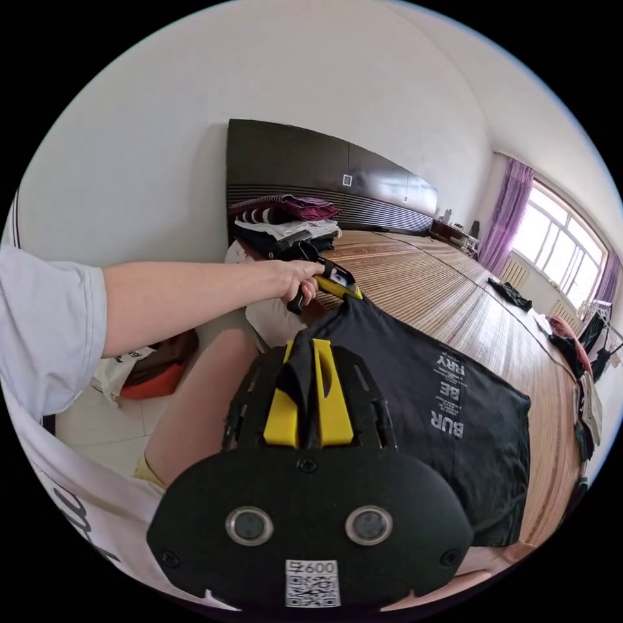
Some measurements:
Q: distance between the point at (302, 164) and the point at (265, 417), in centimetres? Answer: Around 111.1 centimeters.
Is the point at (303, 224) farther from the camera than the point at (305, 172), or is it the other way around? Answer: The point at (305, 172), by depth.
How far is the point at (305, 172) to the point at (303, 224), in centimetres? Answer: About 53.4 centimeters.
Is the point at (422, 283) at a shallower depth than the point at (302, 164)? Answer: yes
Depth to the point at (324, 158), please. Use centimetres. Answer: Roughly 80.9 centimeters from the viewpoint.
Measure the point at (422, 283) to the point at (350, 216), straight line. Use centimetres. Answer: 74.2 centimeters or so.
